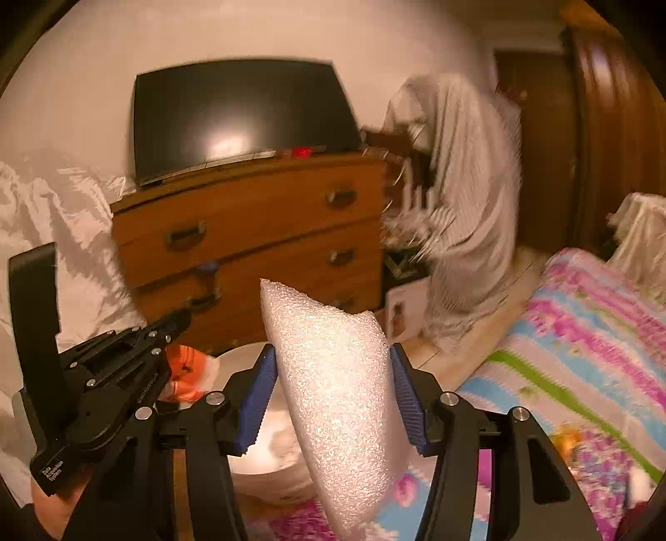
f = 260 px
Operator: What's the range from the camera to the surface at x=380, y=259?
Robot: About 85cm.
Operator: Find the distance between the surface at x=473, y=435 and the camera.
Robot: About 6cm.
Operator: Along the viewing direction, how far away is the surface at x=264, y=121?
Robot: About 69cm.
Operator: Along the viewing direction, how far away is the surface at x=342, y=215?
Robot: About 69cm.
Operator: From the camera, how far is the surface at x=499, y=224?
Robot: About 118cm.
Operator: How far is it from the surface at x=342, y=215 over to the surface at x=264, y=121?
Robot: About 43cm.
Operator: how much further is the surface at x=418, y=360 than the surface at x=535, y=303 from the cam
Robot: About 50cm.
